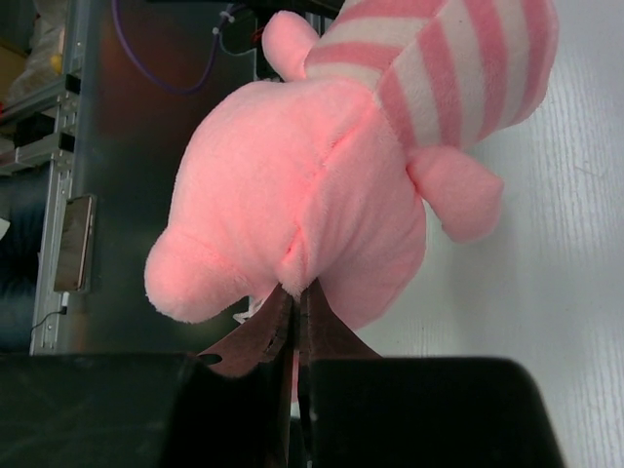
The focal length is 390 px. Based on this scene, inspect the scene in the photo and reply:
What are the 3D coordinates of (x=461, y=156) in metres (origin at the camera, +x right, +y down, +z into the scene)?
(0.060, -0.032, 0.155)

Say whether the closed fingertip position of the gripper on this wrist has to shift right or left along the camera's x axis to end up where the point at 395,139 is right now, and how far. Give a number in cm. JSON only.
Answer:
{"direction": "right", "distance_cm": 3.5}

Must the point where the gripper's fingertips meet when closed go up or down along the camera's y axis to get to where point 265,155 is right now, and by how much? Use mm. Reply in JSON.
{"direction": "up", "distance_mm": 47}

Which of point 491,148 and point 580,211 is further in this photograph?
point 491,148

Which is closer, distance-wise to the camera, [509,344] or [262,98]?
[262,98]

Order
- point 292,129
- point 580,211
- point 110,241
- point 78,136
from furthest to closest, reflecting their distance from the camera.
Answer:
point 78,136 > point 110,241 > point 580,211 > point 292,129

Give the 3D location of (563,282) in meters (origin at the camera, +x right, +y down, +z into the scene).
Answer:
(0.202, 0.037, 0.310)

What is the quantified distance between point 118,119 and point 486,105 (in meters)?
0.66

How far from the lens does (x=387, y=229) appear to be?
14.9cm

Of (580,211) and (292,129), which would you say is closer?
(292,129)

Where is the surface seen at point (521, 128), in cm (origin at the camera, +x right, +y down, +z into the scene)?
(18.4, -9.7, 34.0)

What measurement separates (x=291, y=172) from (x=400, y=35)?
0.06 meters

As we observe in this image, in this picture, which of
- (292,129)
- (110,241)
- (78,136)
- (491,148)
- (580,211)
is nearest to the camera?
(292,129)

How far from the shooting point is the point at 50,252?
0.70 meters

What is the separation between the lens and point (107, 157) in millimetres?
654

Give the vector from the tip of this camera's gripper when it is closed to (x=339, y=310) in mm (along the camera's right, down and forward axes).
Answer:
(16, 10, 7)

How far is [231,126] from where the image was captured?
0.452ft

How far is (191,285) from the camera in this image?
13.8cm

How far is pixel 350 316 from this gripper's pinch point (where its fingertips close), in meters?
0.03

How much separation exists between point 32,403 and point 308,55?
0.15 m

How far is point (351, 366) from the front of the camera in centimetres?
3.3

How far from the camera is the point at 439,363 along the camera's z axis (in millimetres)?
34

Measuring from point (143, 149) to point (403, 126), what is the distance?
1.842 feet

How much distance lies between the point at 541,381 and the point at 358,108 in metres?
0.29

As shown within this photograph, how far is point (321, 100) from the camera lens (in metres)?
0.14

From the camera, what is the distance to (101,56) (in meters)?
0.71
